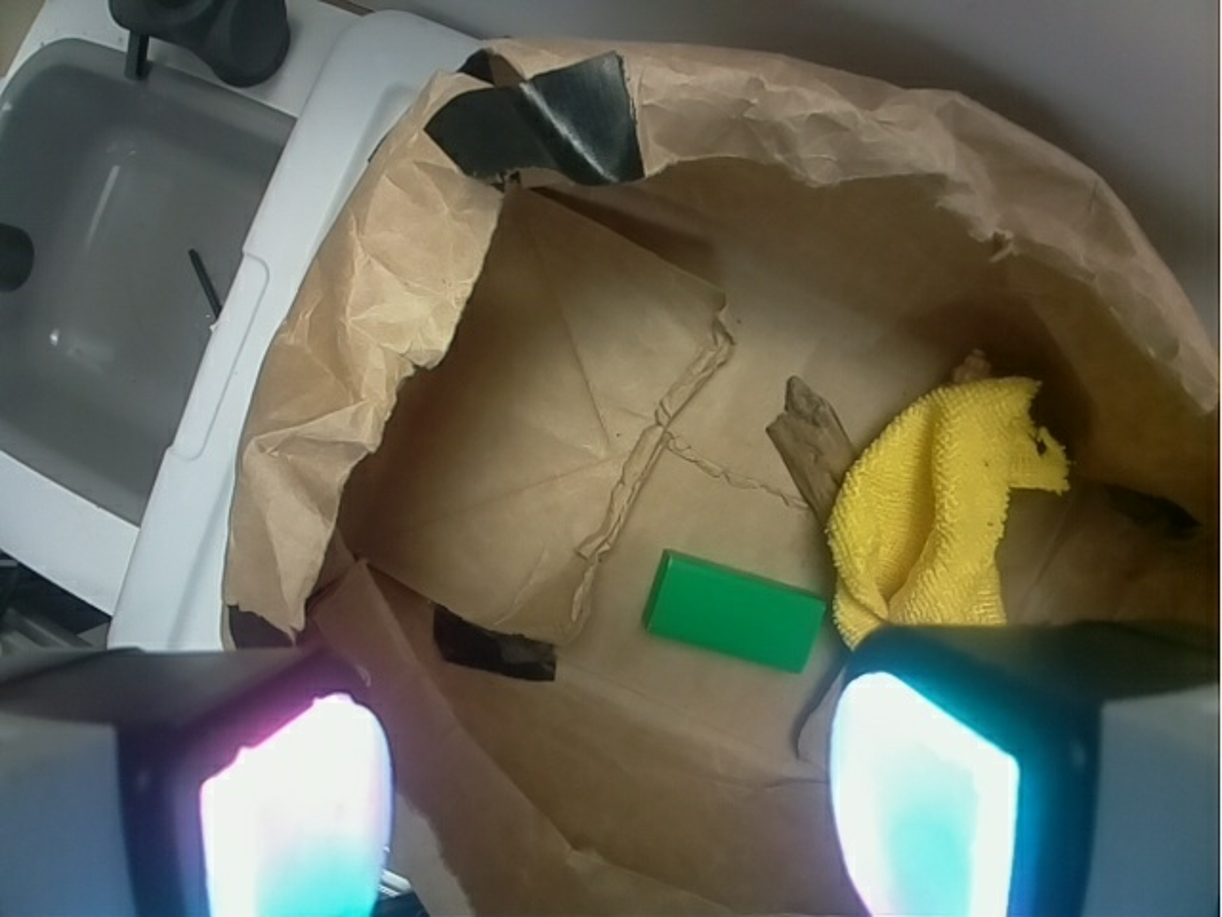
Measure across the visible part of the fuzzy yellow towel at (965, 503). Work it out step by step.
Real size ≈ 7.7 cm
Edges: (827, 524), (1070, 488)
Apparent size = √((1070 − 827)² + (524 − 488)²) = 246 px
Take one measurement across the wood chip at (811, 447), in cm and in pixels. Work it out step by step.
Real size ≈ 2.3 cm
Edges: (784, 462), (843, 430)
Apparent size = √((843 − 784)² + (462 − 430)²) = 67 px
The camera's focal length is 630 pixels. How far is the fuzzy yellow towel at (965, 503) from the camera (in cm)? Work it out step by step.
Depth = focal length × real size ÷ apparent size = 630 × 7.7 ÷ 246 = 19.7 cm
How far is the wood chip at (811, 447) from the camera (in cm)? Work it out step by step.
Depth = focal length × real size ÷ apparent size = 630 × 2.3 ÷ 67 = 21.6 cm
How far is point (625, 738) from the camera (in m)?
0.24
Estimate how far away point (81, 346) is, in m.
0.32
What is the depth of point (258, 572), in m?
0.12
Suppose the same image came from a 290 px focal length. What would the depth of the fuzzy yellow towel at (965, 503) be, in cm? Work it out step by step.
Depth = focal length × real size ÷ apparent size = 290 × 7.7 ÷ 246 = 9.1 cm
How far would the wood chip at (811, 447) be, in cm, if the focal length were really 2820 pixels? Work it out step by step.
Depth = focal length × real size ÷ apparent size = 2820 × 2.3 ÷ 67 = 96.8 cm
